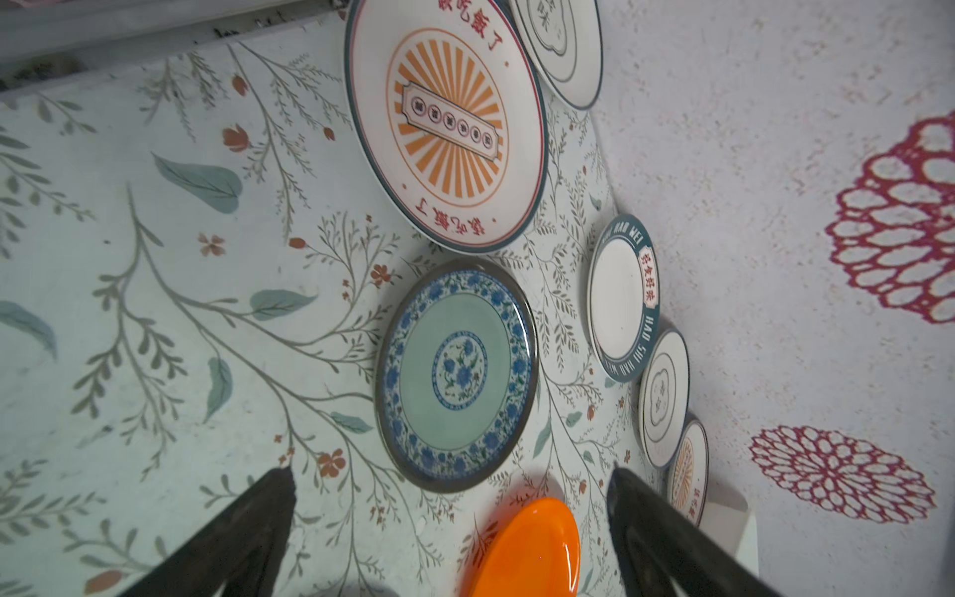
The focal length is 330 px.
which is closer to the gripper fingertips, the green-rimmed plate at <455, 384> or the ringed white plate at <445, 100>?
green-rimmed plate

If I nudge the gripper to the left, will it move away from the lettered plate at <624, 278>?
Yes.

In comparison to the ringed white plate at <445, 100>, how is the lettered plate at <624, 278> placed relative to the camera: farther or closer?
farther

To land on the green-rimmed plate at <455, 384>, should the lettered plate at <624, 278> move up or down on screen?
down

